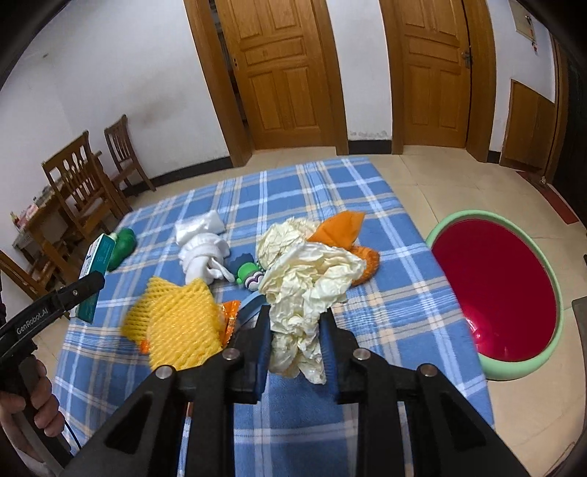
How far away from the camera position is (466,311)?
1.213 ft

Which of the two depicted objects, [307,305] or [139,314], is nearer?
[307,305]

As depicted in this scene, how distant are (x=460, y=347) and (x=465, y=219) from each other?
21.6 centimetres

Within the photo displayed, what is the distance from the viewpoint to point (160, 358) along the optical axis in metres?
0.121

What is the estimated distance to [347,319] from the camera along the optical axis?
18.4 centimetres

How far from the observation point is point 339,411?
133 millimetres

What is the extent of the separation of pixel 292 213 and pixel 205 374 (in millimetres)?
255

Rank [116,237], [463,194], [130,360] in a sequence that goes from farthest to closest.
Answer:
1. [463,194]
2. [116,237]
3. [130,360]

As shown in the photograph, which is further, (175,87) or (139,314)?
(175,87)

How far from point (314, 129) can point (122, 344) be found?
1965mm

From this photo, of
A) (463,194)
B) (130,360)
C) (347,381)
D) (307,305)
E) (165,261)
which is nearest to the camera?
(347,381)

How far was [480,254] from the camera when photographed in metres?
0.289

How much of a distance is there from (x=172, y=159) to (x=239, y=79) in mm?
971

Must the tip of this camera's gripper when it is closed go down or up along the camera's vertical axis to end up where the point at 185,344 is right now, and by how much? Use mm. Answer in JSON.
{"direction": "down", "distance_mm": 23}

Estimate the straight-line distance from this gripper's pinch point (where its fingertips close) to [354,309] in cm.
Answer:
8.0

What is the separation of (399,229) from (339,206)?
8.8 centimetres

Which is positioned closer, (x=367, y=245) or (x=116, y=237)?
(x=367, y=245)

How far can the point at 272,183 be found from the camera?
0.369 meters

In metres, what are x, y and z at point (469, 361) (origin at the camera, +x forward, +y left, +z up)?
(0.127, -0.144, -0.087)

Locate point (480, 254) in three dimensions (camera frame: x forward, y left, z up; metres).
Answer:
(0.290, -0.321, 0.001)

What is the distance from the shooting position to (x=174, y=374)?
64 mm

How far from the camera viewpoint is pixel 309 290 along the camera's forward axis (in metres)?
0.107

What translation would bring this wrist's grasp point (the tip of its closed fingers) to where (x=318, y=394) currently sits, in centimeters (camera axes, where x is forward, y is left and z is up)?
(1.6, -1.7, -6.8)

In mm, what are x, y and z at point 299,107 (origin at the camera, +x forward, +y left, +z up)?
(1602, -48, 1239)

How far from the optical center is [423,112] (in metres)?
1.406

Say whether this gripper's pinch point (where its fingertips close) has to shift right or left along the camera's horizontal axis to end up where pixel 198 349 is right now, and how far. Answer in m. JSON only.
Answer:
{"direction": "left", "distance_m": 0.063}

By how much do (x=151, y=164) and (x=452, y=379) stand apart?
8.330ft
